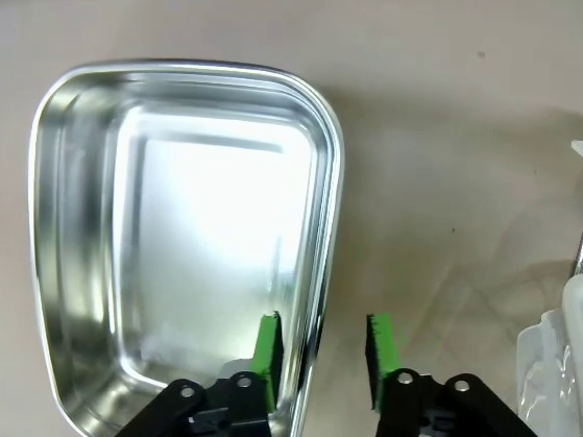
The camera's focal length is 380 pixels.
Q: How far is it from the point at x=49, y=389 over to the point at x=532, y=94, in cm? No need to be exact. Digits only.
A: 37
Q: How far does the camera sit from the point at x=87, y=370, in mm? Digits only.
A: 179
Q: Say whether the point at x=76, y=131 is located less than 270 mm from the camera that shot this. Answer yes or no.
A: yes
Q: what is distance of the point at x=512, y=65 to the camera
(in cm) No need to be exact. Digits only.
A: 15
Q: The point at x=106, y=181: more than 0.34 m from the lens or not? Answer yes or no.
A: no
